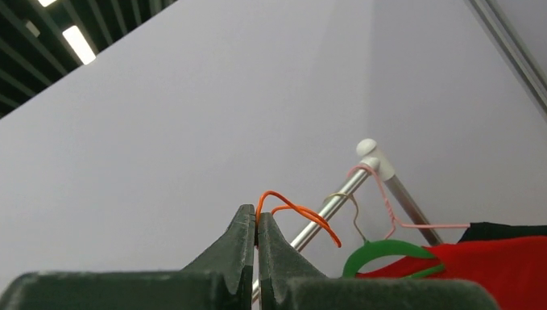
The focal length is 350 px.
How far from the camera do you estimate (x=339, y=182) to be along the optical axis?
0.626m

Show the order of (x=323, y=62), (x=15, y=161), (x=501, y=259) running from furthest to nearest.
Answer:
(x=323, y=62) → (x=15, y=161) → (x=501, y=259)

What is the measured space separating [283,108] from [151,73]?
0.227m

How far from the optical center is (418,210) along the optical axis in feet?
1.670

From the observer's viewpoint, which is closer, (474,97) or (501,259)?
(501,259)

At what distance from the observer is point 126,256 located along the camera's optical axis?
52.0 cm

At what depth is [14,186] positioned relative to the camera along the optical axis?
1.600 ft

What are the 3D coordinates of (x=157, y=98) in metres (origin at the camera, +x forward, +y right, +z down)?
(0.557, -0.187, -0.090)

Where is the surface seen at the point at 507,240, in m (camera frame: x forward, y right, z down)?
(0.409, 0.273, 0.100)

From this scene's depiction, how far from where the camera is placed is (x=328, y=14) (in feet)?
2.131

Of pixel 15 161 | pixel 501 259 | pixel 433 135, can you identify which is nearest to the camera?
pixel 501 259

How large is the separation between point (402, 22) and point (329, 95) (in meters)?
0.215

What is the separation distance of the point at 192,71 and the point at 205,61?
1.04 inches

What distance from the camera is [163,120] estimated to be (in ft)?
1.826

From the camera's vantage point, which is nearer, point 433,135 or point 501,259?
point 501,259

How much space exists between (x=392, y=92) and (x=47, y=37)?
2.445m

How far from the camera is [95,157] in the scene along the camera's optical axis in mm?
523

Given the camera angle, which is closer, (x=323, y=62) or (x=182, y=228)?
(x=182, y=228)

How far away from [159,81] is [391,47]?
432 millimetres

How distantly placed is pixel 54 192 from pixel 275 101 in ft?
1.243

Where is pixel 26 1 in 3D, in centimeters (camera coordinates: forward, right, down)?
(189.9, -136.9, -85.1)

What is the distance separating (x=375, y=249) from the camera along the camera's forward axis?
45.8 cm

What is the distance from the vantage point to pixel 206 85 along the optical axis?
0.580 m
